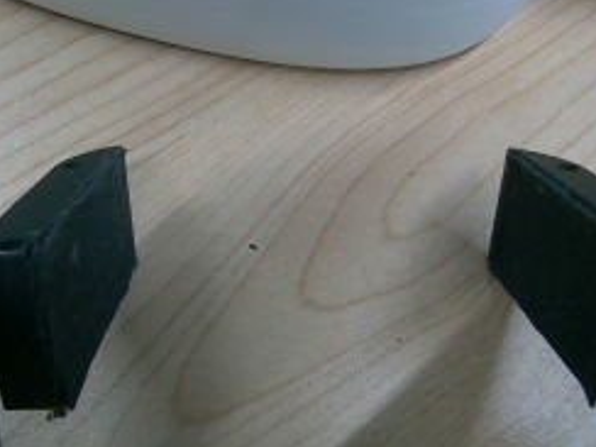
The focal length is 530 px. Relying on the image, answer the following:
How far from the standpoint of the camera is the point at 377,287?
4.15 inches

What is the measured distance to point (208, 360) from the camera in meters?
0.098

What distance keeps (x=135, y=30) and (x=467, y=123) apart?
0.080m

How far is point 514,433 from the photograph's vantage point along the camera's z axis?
0.096m

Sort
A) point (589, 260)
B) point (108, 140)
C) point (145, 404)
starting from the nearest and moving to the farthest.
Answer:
point (589, 260) < point (145, 404) < point (108, 140)

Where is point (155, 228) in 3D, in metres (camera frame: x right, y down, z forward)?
(-0.029, 0.001, 0.108)

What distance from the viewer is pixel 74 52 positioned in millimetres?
123

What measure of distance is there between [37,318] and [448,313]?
73mm

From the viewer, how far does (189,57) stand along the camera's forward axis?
12.4cm

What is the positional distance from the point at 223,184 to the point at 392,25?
0.048m

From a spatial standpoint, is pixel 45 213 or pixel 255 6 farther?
pixel 255 6

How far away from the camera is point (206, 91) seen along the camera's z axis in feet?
0.397

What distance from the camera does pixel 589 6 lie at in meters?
0.137

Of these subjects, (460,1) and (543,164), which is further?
(460,1)

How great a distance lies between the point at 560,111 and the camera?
124 millimetres

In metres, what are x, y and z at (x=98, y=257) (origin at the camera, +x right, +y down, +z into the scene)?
(-0.030, 0.005, 0.080)

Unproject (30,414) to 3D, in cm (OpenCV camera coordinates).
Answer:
(-4.7, 3.4, 9.3)

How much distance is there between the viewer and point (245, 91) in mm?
121

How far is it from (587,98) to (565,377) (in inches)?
2.58

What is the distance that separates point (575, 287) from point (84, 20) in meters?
0.120

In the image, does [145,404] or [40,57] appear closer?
[145,404]

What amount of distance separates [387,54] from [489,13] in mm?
23

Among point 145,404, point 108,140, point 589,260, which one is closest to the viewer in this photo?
point 589,260
